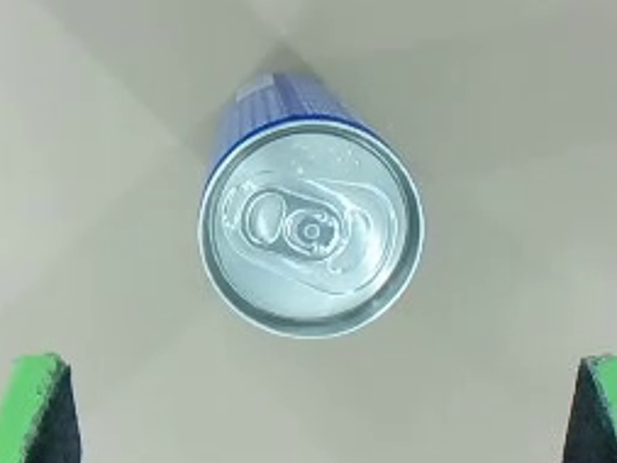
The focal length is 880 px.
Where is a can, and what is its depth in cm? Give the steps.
Pixel: (310, 213)
Edge pixels: (220, 292), (377, 135)
Size in pixels = sqrt((377 - 220)^2 + (292 - 135)^2) = 222 px
Actual size ≈ 5.2 cm
Distance = focal length * actual size / size in pixels = 880 * 5.2 / 222 = 20.6 cm
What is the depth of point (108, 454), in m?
0.35
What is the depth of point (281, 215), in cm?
20.2
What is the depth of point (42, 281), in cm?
33.1
